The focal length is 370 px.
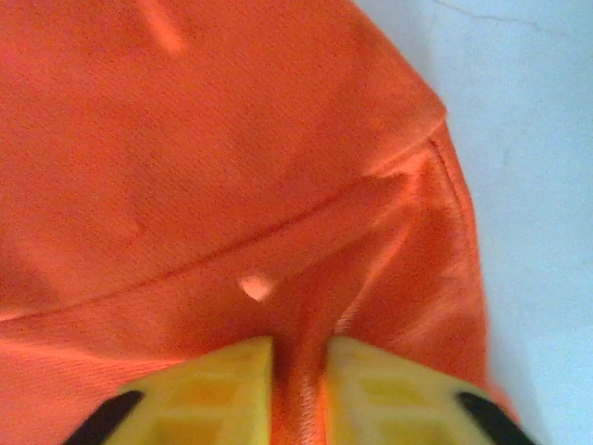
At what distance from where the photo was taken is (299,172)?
8.0 cm

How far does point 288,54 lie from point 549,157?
65 mm

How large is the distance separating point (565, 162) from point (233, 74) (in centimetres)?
7.9

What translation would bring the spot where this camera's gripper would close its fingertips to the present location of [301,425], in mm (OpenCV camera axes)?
(0, 15, -7)

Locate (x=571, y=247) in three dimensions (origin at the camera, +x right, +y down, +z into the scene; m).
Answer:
(0.070, 0.006, 0.091)

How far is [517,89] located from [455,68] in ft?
0.05

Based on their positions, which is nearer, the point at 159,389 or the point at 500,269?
the point at 159,389

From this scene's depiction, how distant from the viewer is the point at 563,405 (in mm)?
102

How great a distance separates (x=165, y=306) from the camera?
84mm

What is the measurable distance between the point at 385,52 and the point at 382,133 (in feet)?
0.05

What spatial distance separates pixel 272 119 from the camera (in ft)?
0.25

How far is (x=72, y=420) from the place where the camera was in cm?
9.3

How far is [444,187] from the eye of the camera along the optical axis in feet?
0.27

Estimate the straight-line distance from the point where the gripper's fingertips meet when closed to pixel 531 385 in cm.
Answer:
6.5

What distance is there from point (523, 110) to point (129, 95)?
0.09 meters

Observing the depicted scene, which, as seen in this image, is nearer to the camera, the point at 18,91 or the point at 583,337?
the point at 18,91

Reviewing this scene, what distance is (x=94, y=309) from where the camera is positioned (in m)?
0.08

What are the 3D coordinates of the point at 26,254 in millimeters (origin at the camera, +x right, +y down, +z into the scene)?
(-61, 7, 82)

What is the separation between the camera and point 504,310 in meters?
0.09

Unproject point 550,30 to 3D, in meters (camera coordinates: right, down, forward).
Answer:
(0.055, -0.042, 0.078)

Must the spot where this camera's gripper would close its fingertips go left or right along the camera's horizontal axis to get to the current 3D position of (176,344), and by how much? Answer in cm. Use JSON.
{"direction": "left", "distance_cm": 3.0}

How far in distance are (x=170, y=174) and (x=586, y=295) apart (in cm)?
10.8

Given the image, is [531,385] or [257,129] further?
[531,385]

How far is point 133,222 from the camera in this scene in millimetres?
81
